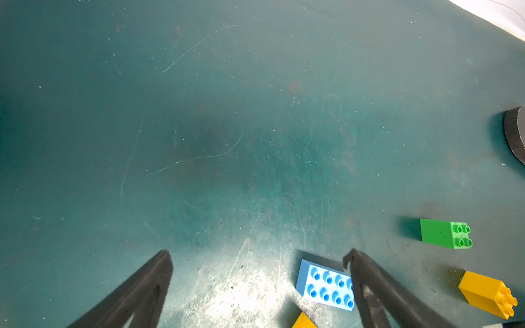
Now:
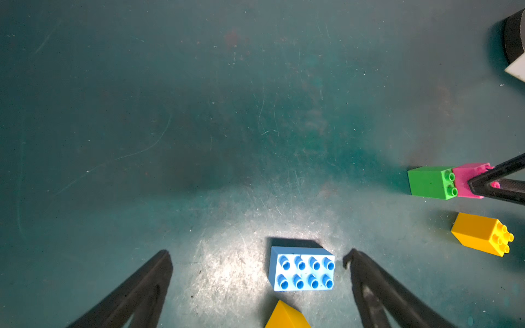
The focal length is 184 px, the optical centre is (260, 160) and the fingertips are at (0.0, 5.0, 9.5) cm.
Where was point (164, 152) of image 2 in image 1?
[233, 160]
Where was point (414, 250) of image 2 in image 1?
[425, 296]
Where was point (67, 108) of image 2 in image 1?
[174, 113]
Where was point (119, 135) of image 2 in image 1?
[204, 140]
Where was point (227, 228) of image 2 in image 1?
[269, 233]
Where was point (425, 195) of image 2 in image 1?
[435, 243]
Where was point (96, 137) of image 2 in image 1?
[188, 138]
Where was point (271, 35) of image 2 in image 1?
[321, 90]
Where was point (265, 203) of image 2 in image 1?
[301, 220]
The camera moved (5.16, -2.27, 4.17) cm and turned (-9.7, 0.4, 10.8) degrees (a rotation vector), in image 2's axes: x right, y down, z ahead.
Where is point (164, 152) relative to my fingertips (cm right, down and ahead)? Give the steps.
Match in image 1: (233, 160)
Lens distortion: small
Corrected for the turn = (233, 160) rotated by (9.7, -0.4, -10.8) degrees = (229, 134)
Parallax in x = 229 − 164 = 65 px
Pixels from centre = 229 − 260 = -31 px
Depth = (focal length × move right − pixels from centre × move ahead) / parallax = (184 × 5.16 − (-31) × 4.17) / 65 = (949.44 − (-129.27)) / 65 = 1078.71 / 65 = 16.6 cm
Right of the camera = (x − centre x) × depth / focal length = (164 − 260) × 16.6 / 184 = -8.7 cm
Down from the camera = (y − centre y) × depth / focal length = (152 − 160) × 16.6 / 184 = -0.7 cm
From the fingertips = (right, down, depth) − fingertips = (-8.7, -0.7, 16.6) − (0.0, 5.0, 9.5) = (-8.7, -5.7, 7.1) cm
Would closing now pinch that exact spot? no
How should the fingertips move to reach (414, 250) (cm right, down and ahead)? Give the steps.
Match in image 1: (425, 296)
Lens distortion: small, but non-square pixels can throw off triangulation
Estimated depth ≈ 23.8 cm
Right of the camera ≈ 20.1 cm
Down from the camera ≈ 11.0 cm
From the fingertips = (right, down, depth) − fingertips = (20.1, 11.0, 23.8) − (0.0, 5.0, 9.5) = (20.1, 6.0, 14.3) cm
Would closing now pinch that exact spot? no
